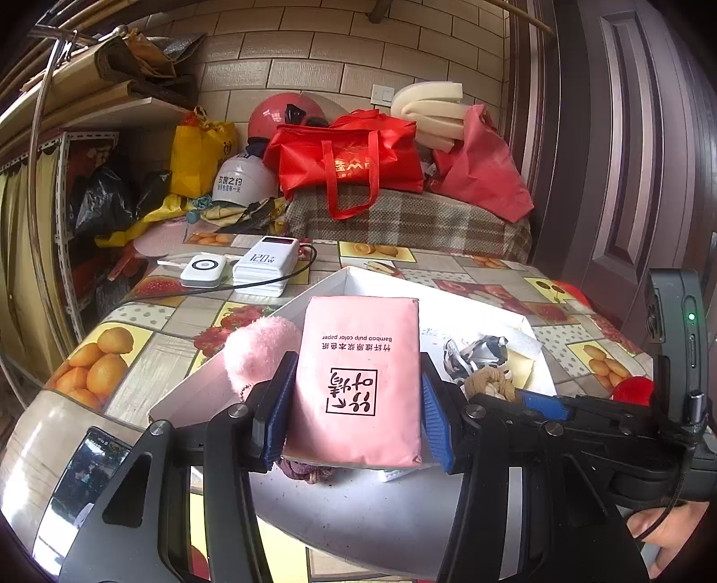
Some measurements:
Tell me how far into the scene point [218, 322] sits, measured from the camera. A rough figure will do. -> 27 cm.
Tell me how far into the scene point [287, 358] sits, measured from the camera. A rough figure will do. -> 11 cm.
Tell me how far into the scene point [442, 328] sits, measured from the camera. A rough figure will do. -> 32 cm.
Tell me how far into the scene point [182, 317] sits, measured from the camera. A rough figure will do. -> 27 cm.
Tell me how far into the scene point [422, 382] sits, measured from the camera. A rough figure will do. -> 10 cm.
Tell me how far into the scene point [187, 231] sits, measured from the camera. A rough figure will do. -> 62 cm.
